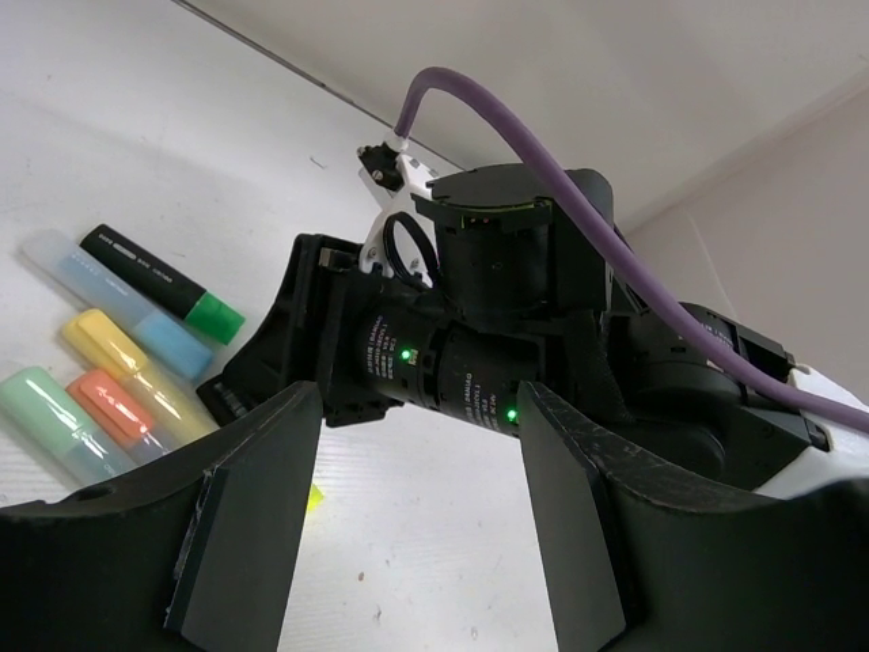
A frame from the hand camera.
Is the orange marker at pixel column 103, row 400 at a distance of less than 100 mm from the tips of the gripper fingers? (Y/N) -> N
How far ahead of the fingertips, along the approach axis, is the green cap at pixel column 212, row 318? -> 144 mm
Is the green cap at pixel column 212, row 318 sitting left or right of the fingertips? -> Left
